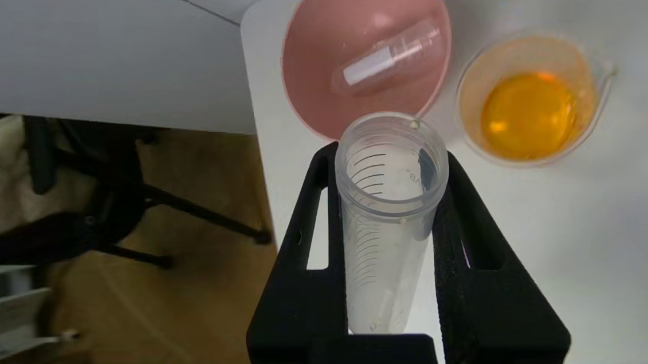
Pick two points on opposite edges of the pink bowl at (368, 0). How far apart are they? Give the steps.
Real span ≈ 14.7 cm
Opposite edges: (282, 69), (449, 22)
Span in pixels = sqrt((449 - 282)^2 + (69 - 22)^2) = 173 px
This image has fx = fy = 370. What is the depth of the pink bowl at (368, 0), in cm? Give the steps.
Distance from the camera = focal length * real span / span in pixels = 370 * 14.7 / 173 = 31.4 cm
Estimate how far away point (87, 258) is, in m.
1.987
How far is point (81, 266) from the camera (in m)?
2.019
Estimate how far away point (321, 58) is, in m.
0.355
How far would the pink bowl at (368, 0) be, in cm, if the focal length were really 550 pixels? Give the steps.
Distance from the camera = focal length * real span / span in pixels = 550 * 14.7 / 173 = 46.7 cm
